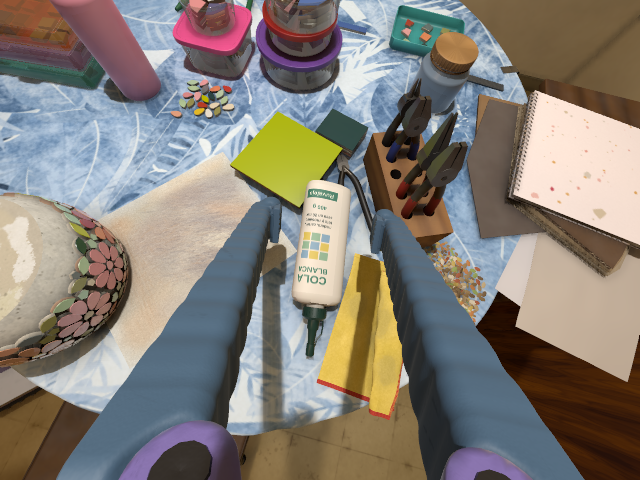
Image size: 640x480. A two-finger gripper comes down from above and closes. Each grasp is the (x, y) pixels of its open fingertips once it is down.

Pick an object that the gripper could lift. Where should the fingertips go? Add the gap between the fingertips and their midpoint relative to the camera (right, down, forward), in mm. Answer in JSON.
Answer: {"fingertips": [[289, 262], [350, 270]], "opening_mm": 90, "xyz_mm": [0, 39, 377]}

